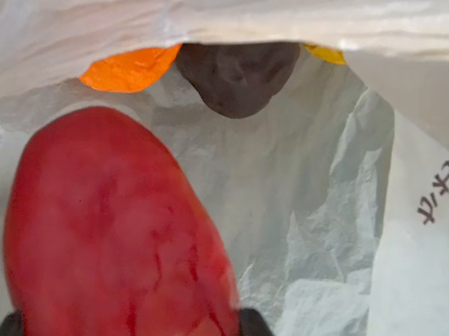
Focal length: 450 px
In camera coordinates, the red strawberry located at (114, 257) has a depth of 3 in.
The depth of the surface at (318, 8) is 3 in.
Measured in 3D, the distance from the red strawberry located at (114, 257) to the surface at (303, 30) is 2 in.
